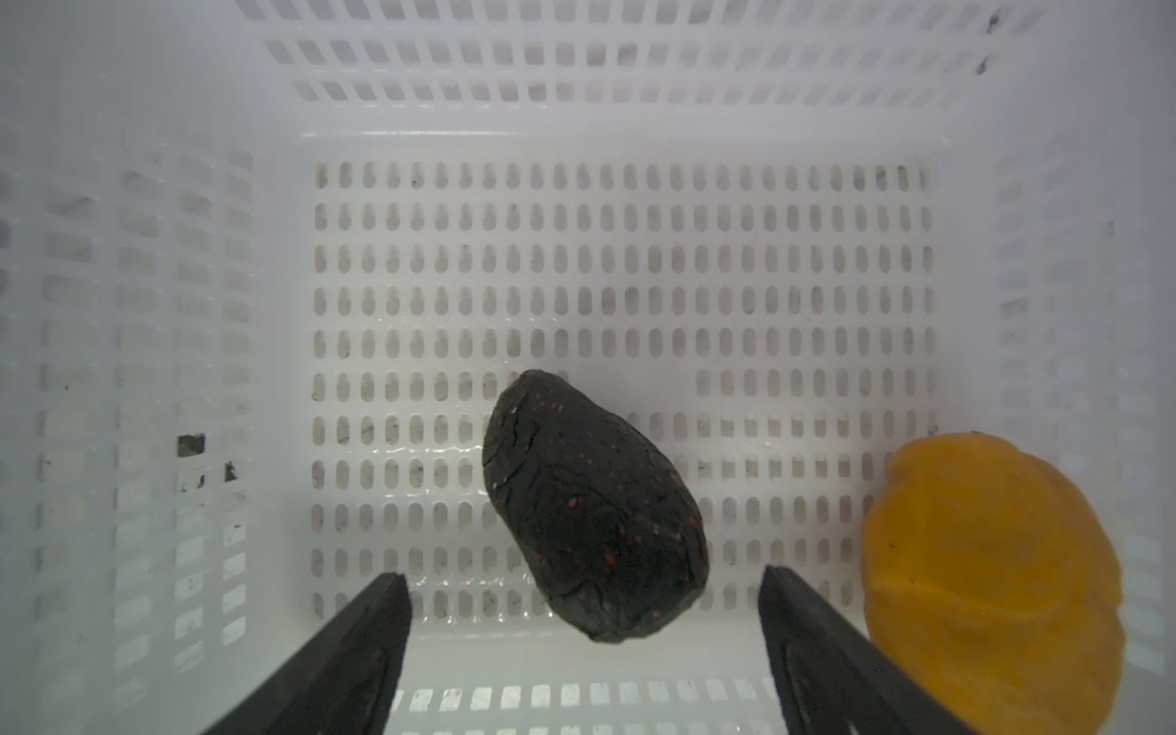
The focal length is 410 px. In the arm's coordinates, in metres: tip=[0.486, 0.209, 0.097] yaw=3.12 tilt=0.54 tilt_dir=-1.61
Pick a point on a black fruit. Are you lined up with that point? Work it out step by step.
Black fruit: pixel (590, 496)
Going straight down, the gripper lands at: (576, 562)
Gap right in the picture: about 0.004 m
Gap up in the picture: about 0.016 m
Picture right, in the arm's axes = (cos(yaw), sin(yaw)) = (cos(3.12), sin(3.12)) = (-1.000, 0.022)
Picture up, in the arm's axes = (-sin(yaw), cos(yaw)) = (-0.022, -1.000)
Move = gap right * picture right + gap up * picture up = 0.004 * (-1.000, 0.022) + 0.016 * (-0.022, -1.000) = (-0.004, -0.016) m
Goal = tip + move = (0.486, 0.209) + (-0.004, -0.016) = (0.482, 0.193) m
Distance to move = sqrt((-0.004)^2 + (-0.016)^2) = 0.016 m
Lined up (within 0.02 m)? 0.016 < 0.02, so yes
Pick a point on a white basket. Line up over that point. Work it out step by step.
White basket: pixel (818, 223)
Going straight down, the gripper lands at: (576, 562)
Gap right in the picture: about 0.104 m
Gap up in the picture: about 0.109 m
Picture right, in the arm's axes = (cos(yaw), sin(yaw)) = (cos(3.12), sin(3.12)) = (-1.000, 0.022)
Picture up, in the arm's axes = (-sin(yaw), cos(yaw)) = (-0.022, -1.000)
Move = gap right * picture right + gap up * picture up = 0.104 * (-1.000, 0.022) + 0.109 * (-0.022, -1.000) = (-0.106, -0.107) m
Goal = tip + move = (0.486, 0.209) + (-0.106, -0.107) = (0.380, 0.102) m
Distance to move = sqrt((-0.106)^2 + (-0.107)^2) = 0.151 m
Lined up to begin with (within 0.02 m)? 0.151 >= 0.02, so no
